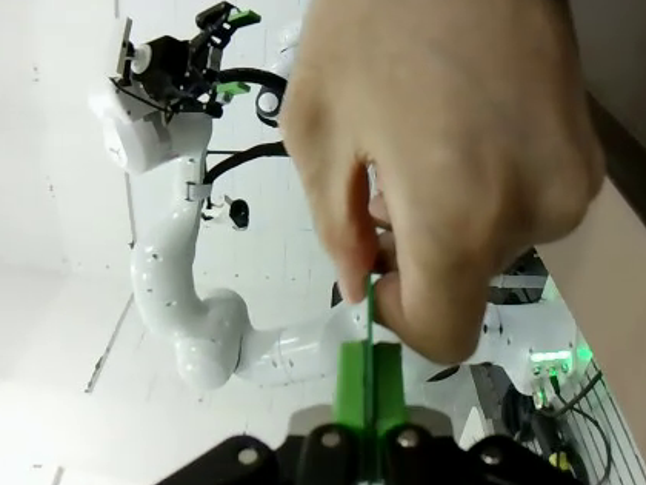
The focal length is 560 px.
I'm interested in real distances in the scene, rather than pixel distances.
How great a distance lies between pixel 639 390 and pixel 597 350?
4.18 inches

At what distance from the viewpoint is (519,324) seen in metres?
0.924

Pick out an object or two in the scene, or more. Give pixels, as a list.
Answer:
- board (369, 321)

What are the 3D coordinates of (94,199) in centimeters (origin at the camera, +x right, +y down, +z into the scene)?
(-159.6, -28.8, 362.7)

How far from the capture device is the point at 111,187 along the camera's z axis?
3569 mm

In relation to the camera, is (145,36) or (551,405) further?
(145,36)

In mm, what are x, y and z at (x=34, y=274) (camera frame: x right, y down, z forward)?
(-2279, 268, 3956)

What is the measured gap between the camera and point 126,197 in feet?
11.868

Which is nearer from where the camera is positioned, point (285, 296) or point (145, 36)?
point (145, 36)

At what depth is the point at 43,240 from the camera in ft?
12.526

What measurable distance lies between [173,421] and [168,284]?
2521mm

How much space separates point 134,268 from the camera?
89.3cm

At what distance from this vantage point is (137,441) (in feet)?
9.778

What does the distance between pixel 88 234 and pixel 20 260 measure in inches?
28.37

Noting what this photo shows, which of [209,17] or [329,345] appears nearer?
[209,17]

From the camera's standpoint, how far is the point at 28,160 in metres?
3.440

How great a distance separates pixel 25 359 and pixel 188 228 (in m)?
3.115

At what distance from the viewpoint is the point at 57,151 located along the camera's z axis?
11.193 ft
